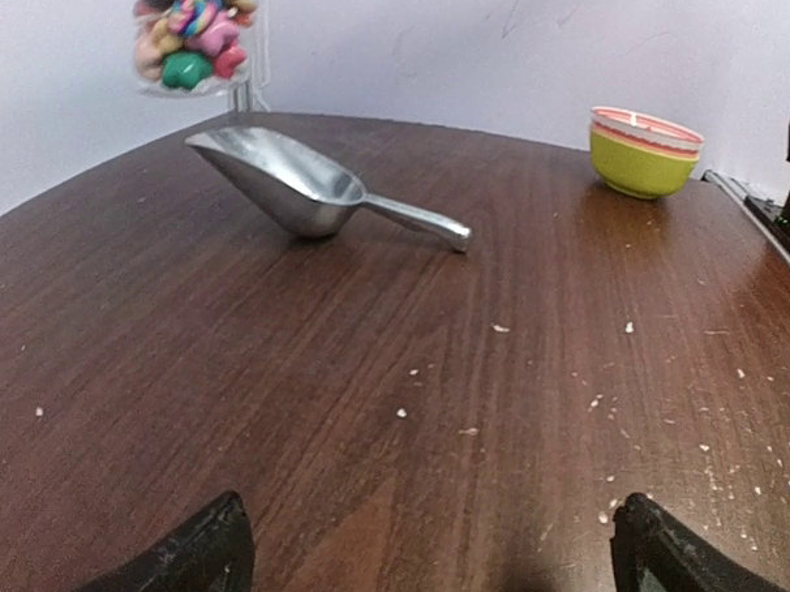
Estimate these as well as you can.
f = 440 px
Operator: gripper to the metal scoop: go left or go right?
Robot: Should be left.
Operator: Going 29 centimeters along the direction the fingers point: short of the metal scoop still?
Robot: no
Operator: I'm the arm. In my wrist camera, how far is the metal scoop above or below where I'm pointing in centimeters?
Robot: Moving 4.4 centimeters up aligns it.
